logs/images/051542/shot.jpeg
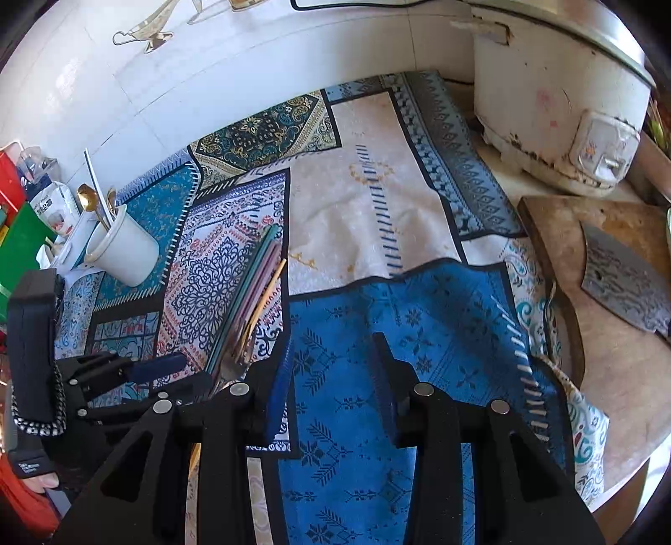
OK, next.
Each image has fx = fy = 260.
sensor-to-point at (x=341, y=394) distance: 18.1 cm
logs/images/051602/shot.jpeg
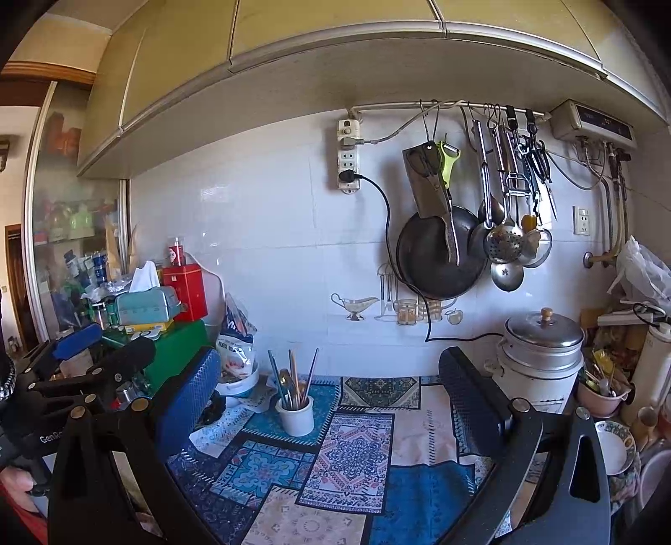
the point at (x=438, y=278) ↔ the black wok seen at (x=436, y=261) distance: 4.7 cm
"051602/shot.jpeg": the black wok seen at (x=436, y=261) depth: 56.9 cm
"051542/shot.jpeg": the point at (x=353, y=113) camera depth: 32.5 cm
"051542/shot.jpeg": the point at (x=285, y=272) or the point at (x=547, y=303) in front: the point at (x=547, y=303)
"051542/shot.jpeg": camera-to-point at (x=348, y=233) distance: 24.9 cm
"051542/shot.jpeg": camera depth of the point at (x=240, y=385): 7.8 cm
